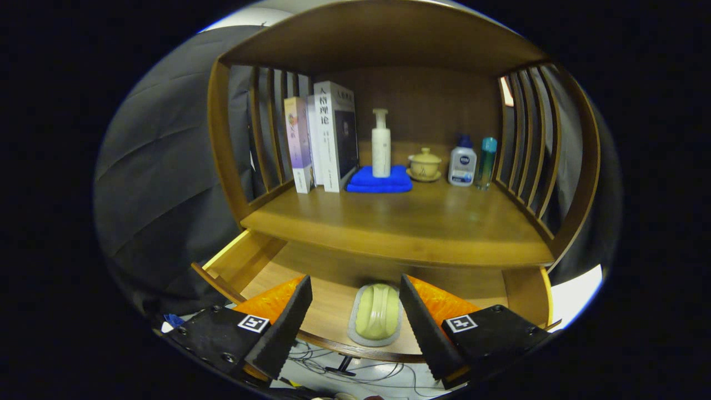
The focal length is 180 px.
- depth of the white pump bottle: 386 millimeters.
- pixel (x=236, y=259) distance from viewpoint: 257 millimeters.
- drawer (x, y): (x=244, y=261)
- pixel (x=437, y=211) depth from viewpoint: 287 millimeters.
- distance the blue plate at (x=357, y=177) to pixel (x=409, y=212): No blue plate visible.
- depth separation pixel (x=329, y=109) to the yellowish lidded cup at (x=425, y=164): 88 millimeters.
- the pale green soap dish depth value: 205 millimeters.
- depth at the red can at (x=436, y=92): Not visible.
